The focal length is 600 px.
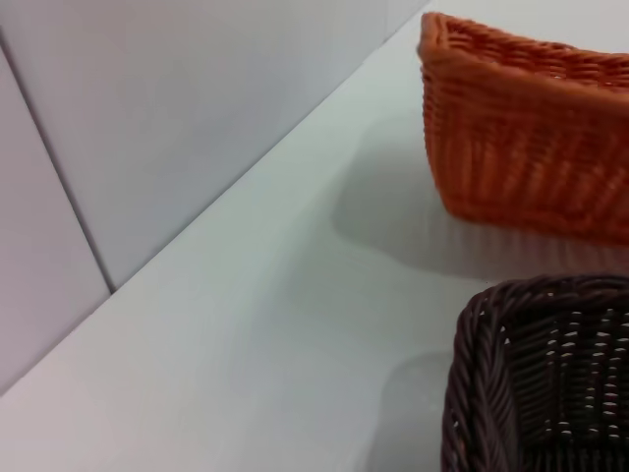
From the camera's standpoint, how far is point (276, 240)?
464 mm

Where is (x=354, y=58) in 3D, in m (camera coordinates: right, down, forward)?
(0.050, -0.194, 0.647)

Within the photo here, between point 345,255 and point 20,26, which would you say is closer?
point 20,26

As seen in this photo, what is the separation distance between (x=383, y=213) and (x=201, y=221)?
5.76 inches

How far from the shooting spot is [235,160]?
50.4 centimetres

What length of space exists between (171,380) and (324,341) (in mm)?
99

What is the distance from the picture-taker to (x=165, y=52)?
38.7cm

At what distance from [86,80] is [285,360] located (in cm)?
20.4

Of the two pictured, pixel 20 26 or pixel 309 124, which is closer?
pixel 20 26

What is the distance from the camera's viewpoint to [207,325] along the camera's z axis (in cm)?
40.3

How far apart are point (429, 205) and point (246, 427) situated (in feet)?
0.78

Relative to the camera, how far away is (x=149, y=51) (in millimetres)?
374

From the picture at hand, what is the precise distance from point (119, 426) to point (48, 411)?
0.04 metres

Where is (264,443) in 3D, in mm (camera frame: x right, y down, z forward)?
(-24, 115, 337)

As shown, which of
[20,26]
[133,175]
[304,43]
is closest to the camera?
[20,26]

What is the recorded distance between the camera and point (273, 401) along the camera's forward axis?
1.177ft

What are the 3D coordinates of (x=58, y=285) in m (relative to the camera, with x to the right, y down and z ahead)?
(-0.153, 0.029, 0.371)

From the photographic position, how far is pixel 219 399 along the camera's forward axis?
361 mm

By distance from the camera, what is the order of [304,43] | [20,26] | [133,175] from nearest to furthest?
[20,26]
[133,175]
[304,43]

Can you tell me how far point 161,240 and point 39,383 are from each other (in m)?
0.13

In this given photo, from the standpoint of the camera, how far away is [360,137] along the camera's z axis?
0.56 meters

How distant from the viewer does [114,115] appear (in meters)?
0.36

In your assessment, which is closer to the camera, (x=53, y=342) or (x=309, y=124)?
(x=53, y=342)
